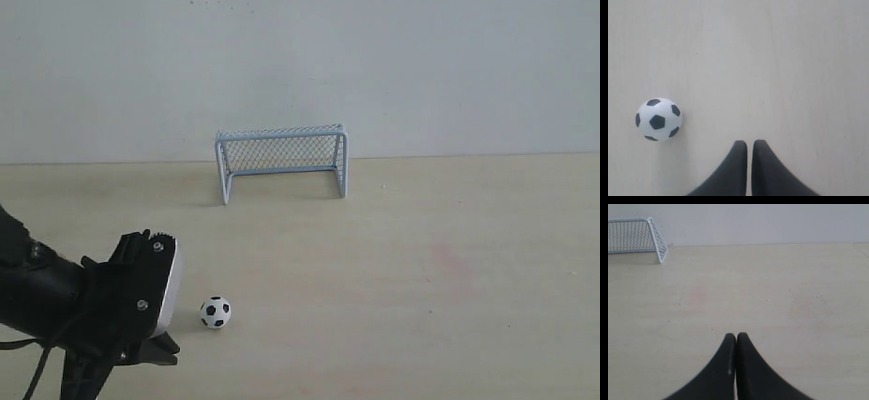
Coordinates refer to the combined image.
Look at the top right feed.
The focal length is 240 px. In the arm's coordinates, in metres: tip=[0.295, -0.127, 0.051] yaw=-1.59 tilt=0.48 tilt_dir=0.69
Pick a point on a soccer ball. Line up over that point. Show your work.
Soccer ball: at (658, 119)
Where the gripper would land: (780, 148)
Error right in the image: about -0.086 m
Error up in the image: about 0.022 m
Image right, in the arm's axes = (cos(yaw), sin(yaw)) = (cos(-1.59), sin(-1.59)) = (-0.019, -1.000)
Image up, in the arm's axes = (-sin(yaw), cos(yaw)) = (1.000, -0.019)
Move = error right * image right + error up * image up = -0.086 * (-0.019, -1.000) + 0.022 * (1.000, -0.019) = (0.024, 0.086) m
New position = tip + move = (0.295, -0.127) + (0.024, 0.086) = (0.319, -0.041) m
Distance to move = sqrt(0.024^2 + 0.086^2) = 0.089 m
Lined up before the move (within 0.02 m)? 0.089 >= 0.02, so no
